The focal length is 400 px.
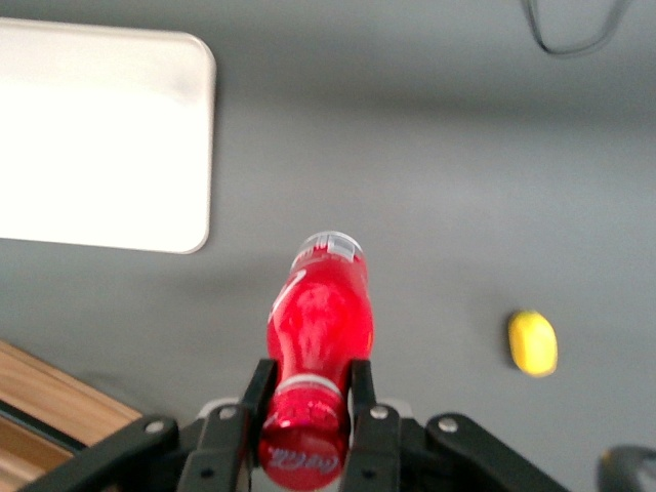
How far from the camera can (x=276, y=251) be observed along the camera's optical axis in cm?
51.1

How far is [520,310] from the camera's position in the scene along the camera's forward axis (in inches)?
20.57

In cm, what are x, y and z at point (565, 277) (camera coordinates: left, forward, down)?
(-30.6, 51.6, 4.0)

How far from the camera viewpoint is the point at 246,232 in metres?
0.507

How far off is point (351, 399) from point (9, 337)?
0.602 m

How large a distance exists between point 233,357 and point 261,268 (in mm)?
130

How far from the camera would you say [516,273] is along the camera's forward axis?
515 mm

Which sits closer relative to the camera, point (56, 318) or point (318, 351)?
point (318, 351)

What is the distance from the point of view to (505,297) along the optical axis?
0.520 meters

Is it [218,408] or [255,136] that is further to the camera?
[255,136]

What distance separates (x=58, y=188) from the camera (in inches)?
19.60

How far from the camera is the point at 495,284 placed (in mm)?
517

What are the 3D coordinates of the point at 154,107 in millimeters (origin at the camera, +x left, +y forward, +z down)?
(220, 483, -172)

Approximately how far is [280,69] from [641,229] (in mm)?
503

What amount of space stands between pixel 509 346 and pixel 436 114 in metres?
0.322

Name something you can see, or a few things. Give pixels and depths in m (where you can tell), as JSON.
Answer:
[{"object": "wooden cabinet", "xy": [46, 405], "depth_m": 0.491}, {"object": "lemon", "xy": [533, 343], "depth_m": 0.488}, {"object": "dark cable", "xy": [545, 47]}, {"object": "bottle", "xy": [319, 339], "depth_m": 0.144}, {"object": "grey bench", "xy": [431, 165], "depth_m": 0.495}, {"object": "tray", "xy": [104, 144], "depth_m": 0.490}]

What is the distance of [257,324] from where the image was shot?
0.525 meters

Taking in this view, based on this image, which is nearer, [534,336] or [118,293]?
[534,336]
